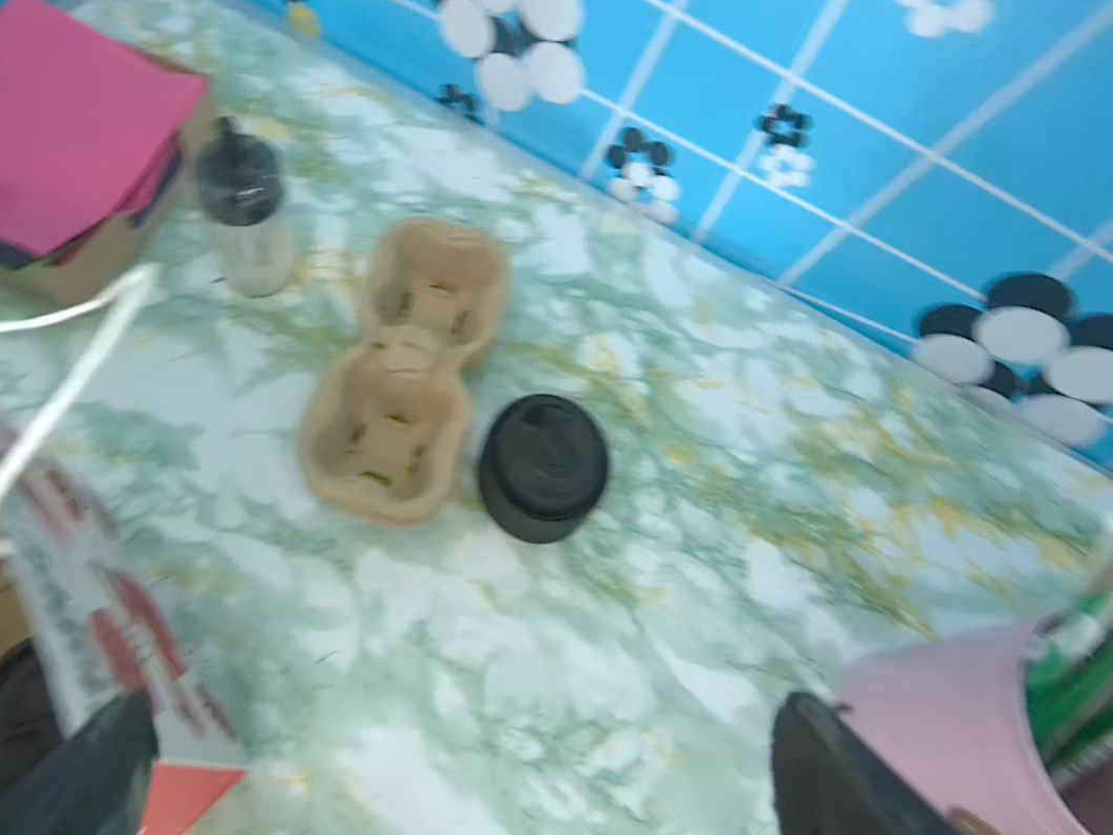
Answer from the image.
The black lid @ 541,470 narrower than 40 mm? True or false? false
Does the brown cup carrier @ 386,421 have to shift right or left so it's in the horizontal middle of the photo? right
